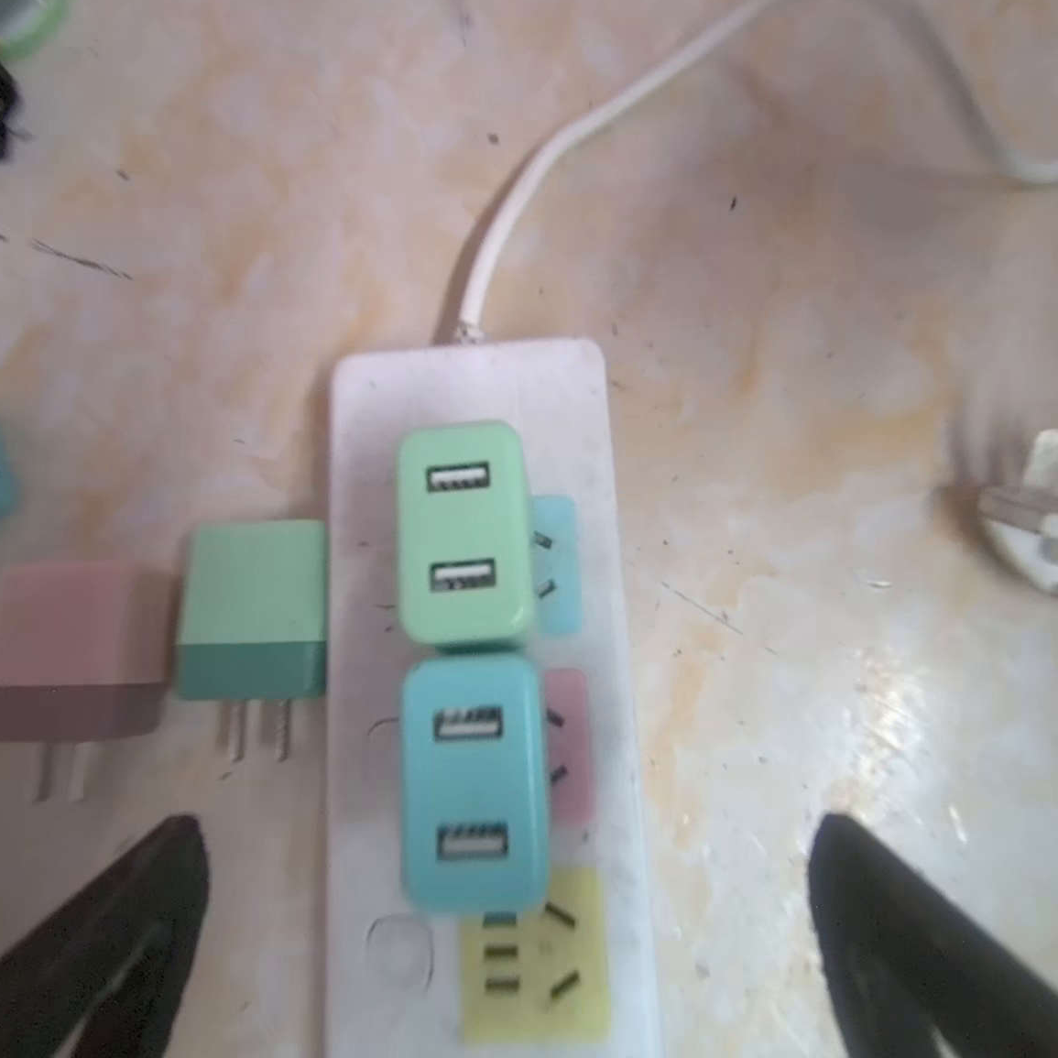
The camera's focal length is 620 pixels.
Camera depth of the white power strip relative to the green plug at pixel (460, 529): farther.
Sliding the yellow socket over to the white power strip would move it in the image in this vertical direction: up.
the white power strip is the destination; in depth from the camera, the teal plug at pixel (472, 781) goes farther
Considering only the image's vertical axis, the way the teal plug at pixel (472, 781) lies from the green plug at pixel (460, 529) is down.
